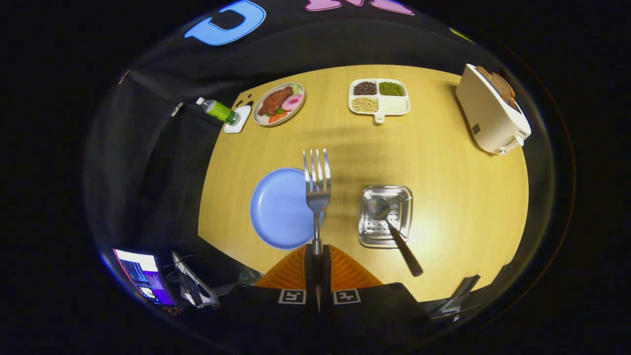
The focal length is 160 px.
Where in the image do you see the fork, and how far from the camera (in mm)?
[317,185], 164 mm

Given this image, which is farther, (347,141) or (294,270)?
(347,141)

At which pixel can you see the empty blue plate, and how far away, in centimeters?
[278, 207], 38.9 centimeters

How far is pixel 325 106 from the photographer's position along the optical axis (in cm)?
41.7

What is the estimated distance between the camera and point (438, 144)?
273mm

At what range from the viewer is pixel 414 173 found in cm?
28.6

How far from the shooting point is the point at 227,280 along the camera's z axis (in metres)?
1.018

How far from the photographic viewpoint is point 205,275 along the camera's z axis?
85.0cm

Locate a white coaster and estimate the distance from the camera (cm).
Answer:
(240,122), 55.3 cm

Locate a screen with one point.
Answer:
[145,281]

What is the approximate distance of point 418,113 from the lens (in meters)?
0.304

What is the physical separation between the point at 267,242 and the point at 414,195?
0.350 meters

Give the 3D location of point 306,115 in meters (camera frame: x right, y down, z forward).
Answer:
(-0.039, -0.231, 0.434)

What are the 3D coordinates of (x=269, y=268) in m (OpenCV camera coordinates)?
(-0.134, 0.259, 0.365)

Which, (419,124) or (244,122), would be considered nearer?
(419,124)

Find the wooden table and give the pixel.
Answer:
(458, 207)

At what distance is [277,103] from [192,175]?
833 mm

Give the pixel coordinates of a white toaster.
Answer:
[493, 111]

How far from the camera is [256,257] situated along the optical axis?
39.0cm

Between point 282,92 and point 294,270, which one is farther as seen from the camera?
point 282,92

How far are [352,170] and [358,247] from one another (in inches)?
7.27

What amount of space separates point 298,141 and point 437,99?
16.32 inches

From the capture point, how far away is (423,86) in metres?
0.306
